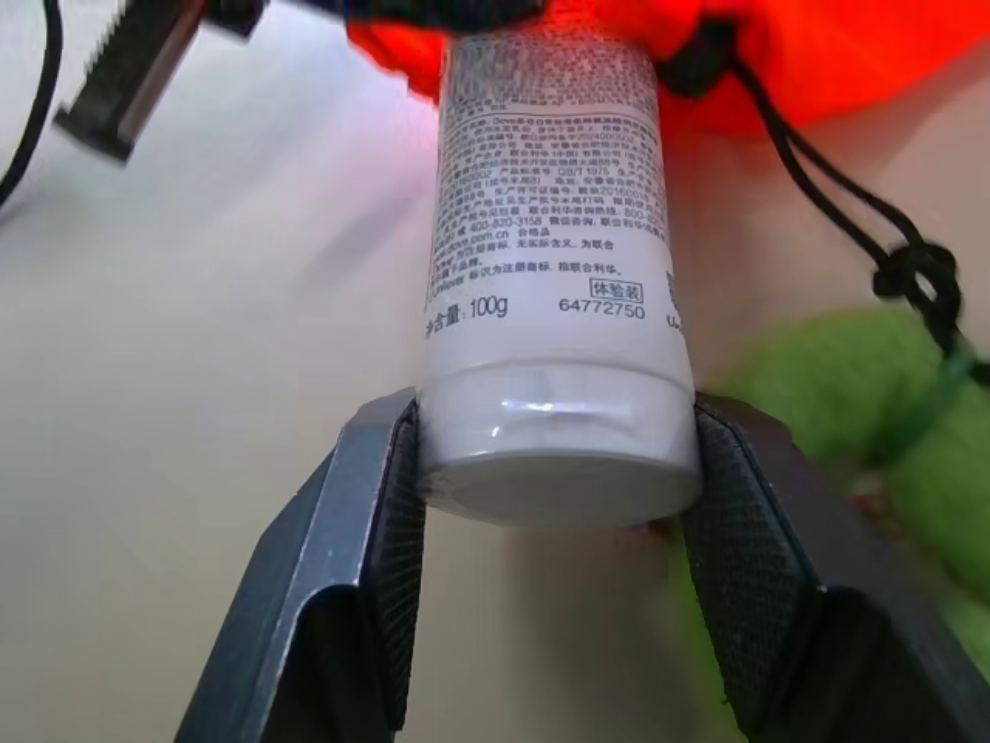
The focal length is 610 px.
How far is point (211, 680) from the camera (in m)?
0.055
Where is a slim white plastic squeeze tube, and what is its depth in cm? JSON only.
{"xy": [559, 390], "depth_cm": 7.9}
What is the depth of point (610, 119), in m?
0.111
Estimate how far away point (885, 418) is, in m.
0.090
